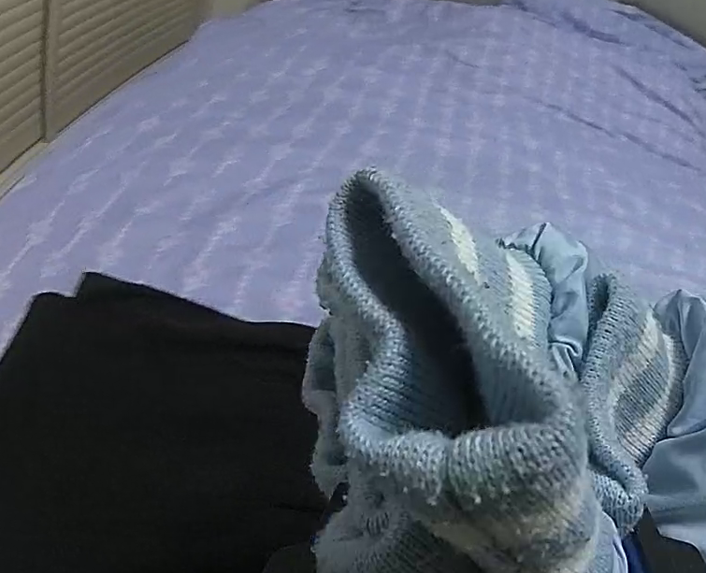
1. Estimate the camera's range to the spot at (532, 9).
Roughly 142.0 cm from the viewpoint.
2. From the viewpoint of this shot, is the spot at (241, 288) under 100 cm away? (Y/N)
Y
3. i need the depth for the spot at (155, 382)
It's roughly 35.7 cm from the lens.
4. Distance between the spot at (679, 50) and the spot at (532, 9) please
It's about 46.3 cm.
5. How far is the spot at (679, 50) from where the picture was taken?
Maybe 140.3 cm.
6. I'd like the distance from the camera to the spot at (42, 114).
Close to 137.4 cm.
